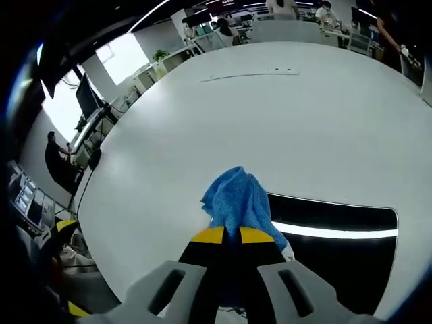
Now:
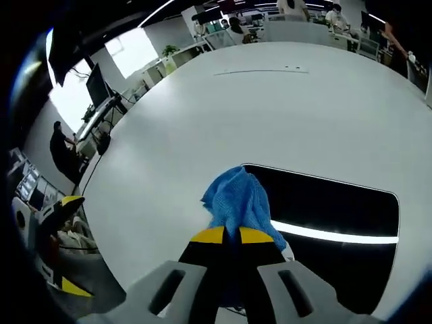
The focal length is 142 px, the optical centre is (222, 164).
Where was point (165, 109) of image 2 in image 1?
[155, 117]
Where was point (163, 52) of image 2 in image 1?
[154, 57]
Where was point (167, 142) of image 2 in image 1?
[159, 152]
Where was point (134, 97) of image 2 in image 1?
[126, 104]
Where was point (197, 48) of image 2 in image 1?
[187, 52]
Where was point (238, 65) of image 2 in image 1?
[228, 69]
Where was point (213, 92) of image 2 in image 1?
[203, 98]
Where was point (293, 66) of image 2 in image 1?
[284, 68]
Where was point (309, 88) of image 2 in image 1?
[300, 90]
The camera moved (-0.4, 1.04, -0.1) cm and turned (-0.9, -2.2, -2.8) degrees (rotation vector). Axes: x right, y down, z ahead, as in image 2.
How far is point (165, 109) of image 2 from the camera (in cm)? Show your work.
In image 1: (155, 117)
Lens distortion: too large to triangulate
Estimated depth ≈ 38.1 cm
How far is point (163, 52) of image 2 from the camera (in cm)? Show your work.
In image 1: (154, 57)
Lens distortion: too large to triangulate
Estimated depth ≈ 292.2 cm
